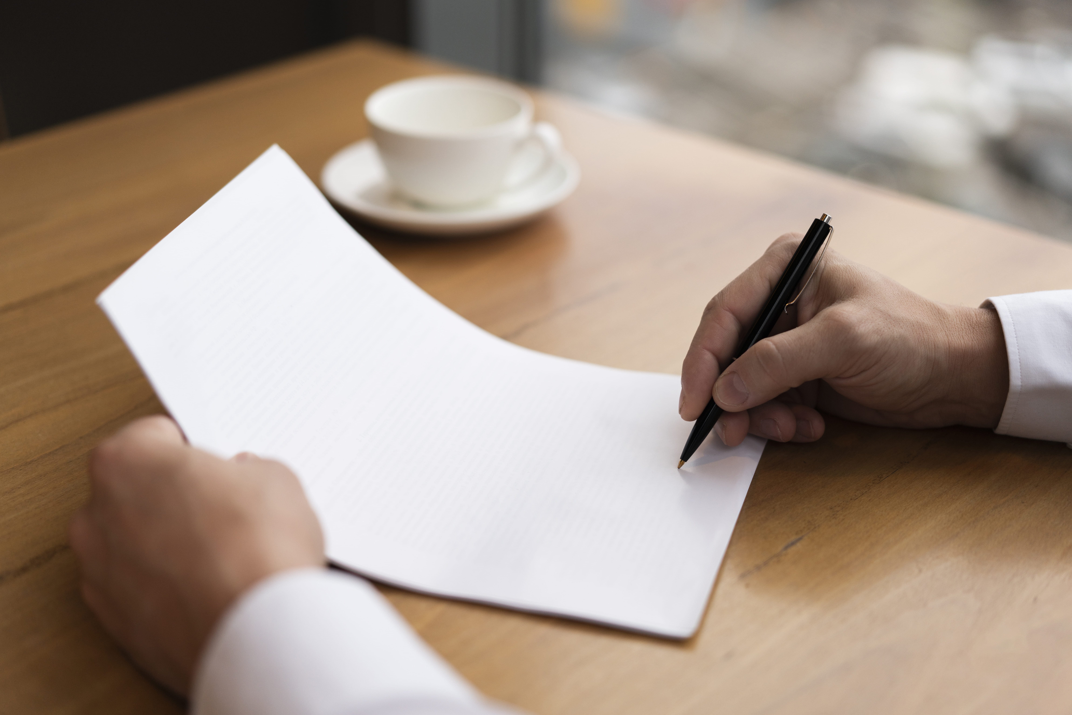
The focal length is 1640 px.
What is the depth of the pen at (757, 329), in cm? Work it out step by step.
Opposite edges: (830, 217), (677, 465)
Actual size across the view ≈ 13.1 cm
Size in pixels = √((830 - 677)² + (465 - 217)²) = 291 px
Distance = focal length · actual size / size in pixels = 1640 · 13.1 / 291 = 73.8 cm
